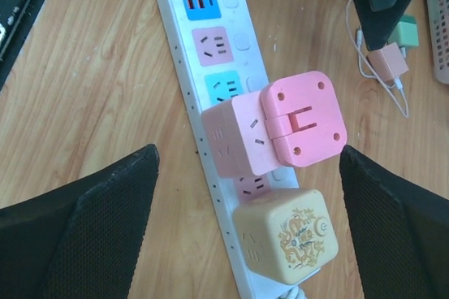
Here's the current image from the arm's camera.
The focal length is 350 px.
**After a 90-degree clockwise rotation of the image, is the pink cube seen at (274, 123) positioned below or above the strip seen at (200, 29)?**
Below.

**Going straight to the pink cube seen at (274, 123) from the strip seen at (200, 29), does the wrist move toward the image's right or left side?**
Right.

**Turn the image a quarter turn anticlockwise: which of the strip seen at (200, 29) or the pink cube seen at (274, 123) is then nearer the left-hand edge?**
The strip.

